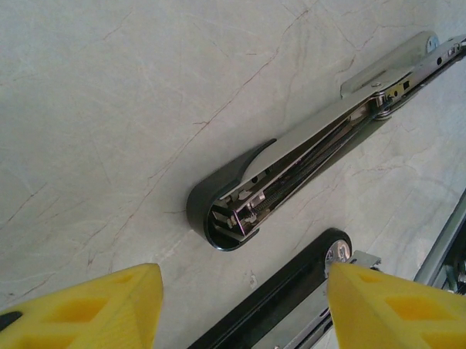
<question>Horizontal alignment with the black stapler at (285,288) requires moving which way, left or right?
A: right
B: left</question>
<answer>A</answer>
<question>Relative to the gripper's current aim, how far over and up or down is the open stapler at (308,156)?
A: left: 33 mm / up: 9 mm
B: right: 33 mm / up: 9 mm</question>
<answer>B</answer>
<question>how far forward along the approach axis is the open stapler at (308,156) relative to the finger tips
A: 129 mm
B: 40 mm
C: 72 mm</question>
<answer>C</answer>
<question>I'd like the distance from the camera to the black stapler at (285,288).
A: 95 mm
B: 177 mm
C: 51 mm</question>
<answer>B</answer>
<question>I'm the arm. In my wrist camera, how far is the black stapler at (285,288) above or below where I'm pointing?
A: down: 70 mm
B: up: 70 mm</question>
<answer>A</answer>
